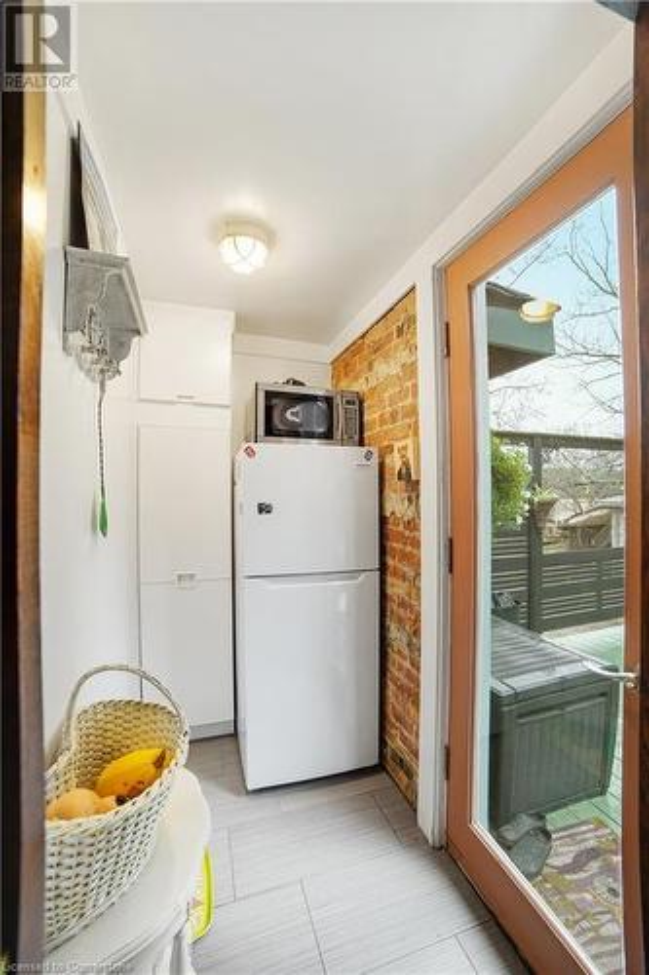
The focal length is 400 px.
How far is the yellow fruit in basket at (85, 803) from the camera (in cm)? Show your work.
Edge pixels: (45, 811), (116, 799)
Real size: about 11.8 cm
Apparent size = sqrt((116 - 45)^2 + (811 - 799)^2) = 72 px
Distance from the camera = focal length * real size / apparent size = 400 * 11.8 / 72 = 65.6 cm
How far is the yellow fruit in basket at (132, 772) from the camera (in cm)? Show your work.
Edge pixels: (97, 795), (168, 751)
Real size: about 16.0 cm
Apparent size = sqrt((168 - 97)^2 + (795 - 751)^2) = 84 px
Distance from the camera = focal length * real size / apparent size = 400 * 16.0 / 84 = 76.2 cm
